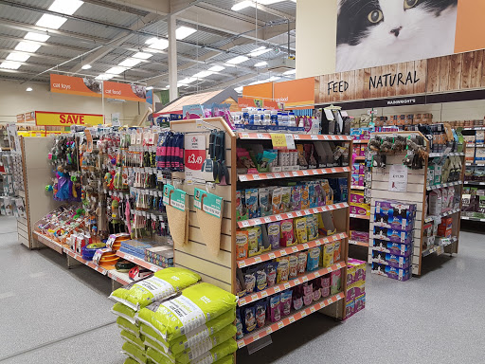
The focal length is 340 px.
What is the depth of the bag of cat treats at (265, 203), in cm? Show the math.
Opposite edges: (264, 187), (265, 215)
Real span ≈ 22.1 cm
Span in the image = √((265 − 264)² + (215 − 187)²) = 28 px
Depth = focal length × real span / span in the image = 340 × 22.1 / 28 = 268.4 cm
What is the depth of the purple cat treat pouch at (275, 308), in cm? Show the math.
Opposite edges: (274, 295), (275, 322)
Real span ≈ 21.6 cm
Span in the image = √((275 − 274)² + (322 − 295)²) = 27 px
Depth = focal length × real span / span in the image = 340 × 21.6 / 27 = 272.0 cm
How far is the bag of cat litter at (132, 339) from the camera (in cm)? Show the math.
Opposite edges: (120, 332), (144, 345)
Real span ≈ 18.6 cm
Span in the image = √((144 − 120)² + (345 − 332)²) = 27 px
Depth = focal length × real span / span in the image = 340 × 18.6 / 27 = 234.2 cm
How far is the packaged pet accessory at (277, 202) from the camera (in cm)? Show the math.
Opposite edges: (277, 187), (277, 213)
Real span ≈ 20.7 cm
Span in the image = 213 − 187 = 26 px
Depth = focal length × real span / span in the image = 340 × 20.7 / 26 = 270.7 cm
